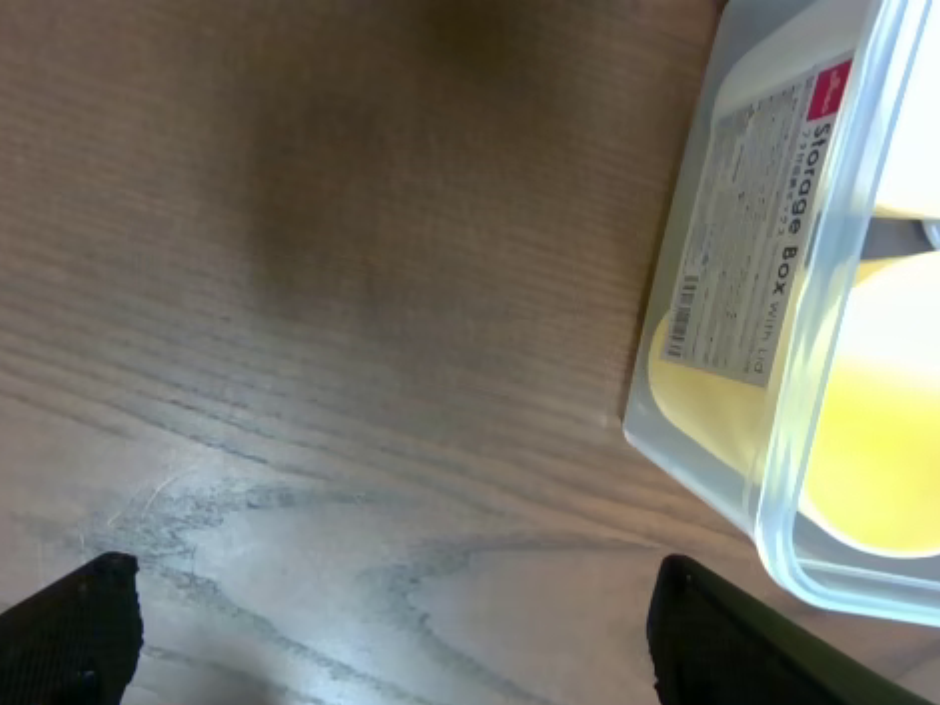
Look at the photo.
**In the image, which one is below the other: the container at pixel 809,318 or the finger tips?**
the finger tips

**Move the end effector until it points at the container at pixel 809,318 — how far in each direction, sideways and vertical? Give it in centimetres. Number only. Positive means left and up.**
[-9.2, 1.8]

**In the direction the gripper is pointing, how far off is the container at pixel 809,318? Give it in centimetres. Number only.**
6.3

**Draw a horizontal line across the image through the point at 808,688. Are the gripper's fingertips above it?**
yes

